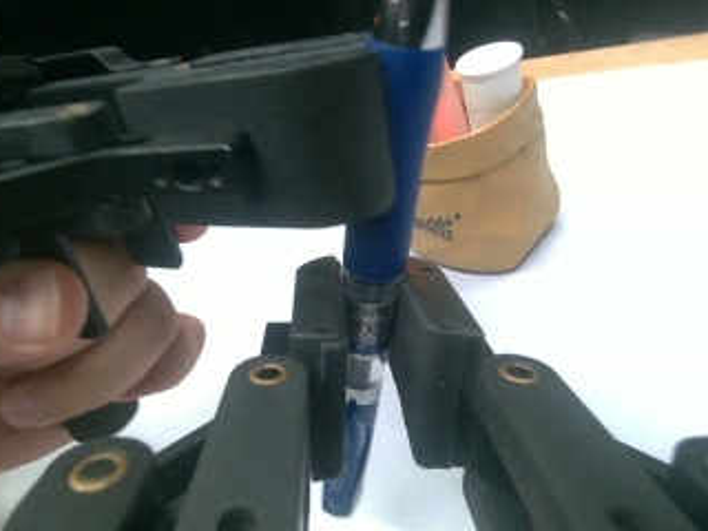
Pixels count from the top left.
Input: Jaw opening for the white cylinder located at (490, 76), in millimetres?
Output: Probably around 24mm.
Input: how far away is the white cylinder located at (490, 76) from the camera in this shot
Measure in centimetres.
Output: Estimated at 19.3cm.
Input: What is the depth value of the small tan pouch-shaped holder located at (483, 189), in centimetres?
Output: I'd estimate 21.1cm.
